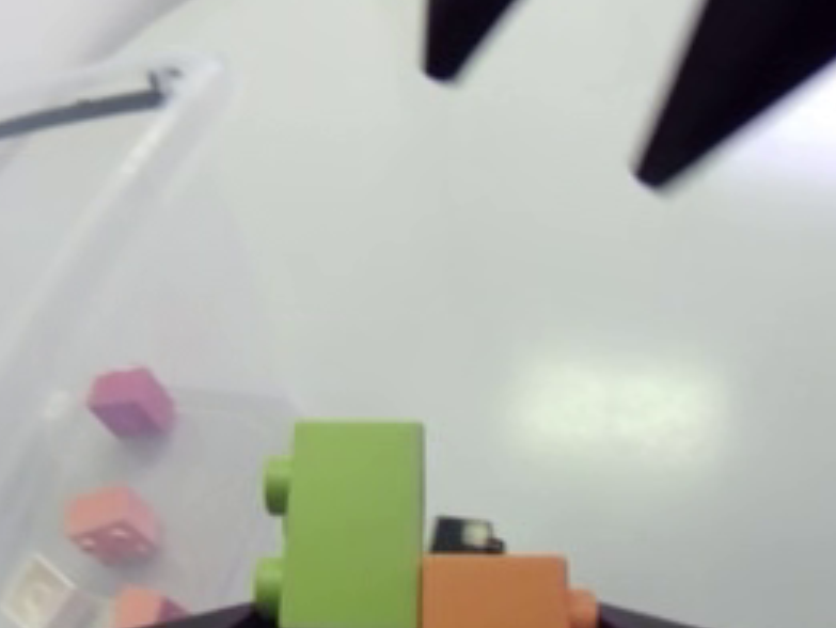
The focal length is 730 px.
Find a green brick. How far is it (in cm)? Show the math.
Location: (344, 491)
Endpoints: (286, 530), (421, 530)
Size in the image = 421 - 286 = 135 px
True size ≈ 1.8 cm
Distance from the camera = focal length * true size / size in the image = 730 * 1.8 / 135 = 9.7 cm
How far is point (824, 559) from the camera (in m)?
0.255
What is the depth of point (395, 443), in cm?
10.0
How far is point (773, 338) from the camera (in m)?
0.316
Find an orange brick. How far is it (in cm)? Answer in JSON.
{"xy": [501, 613], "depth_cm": 9.0}
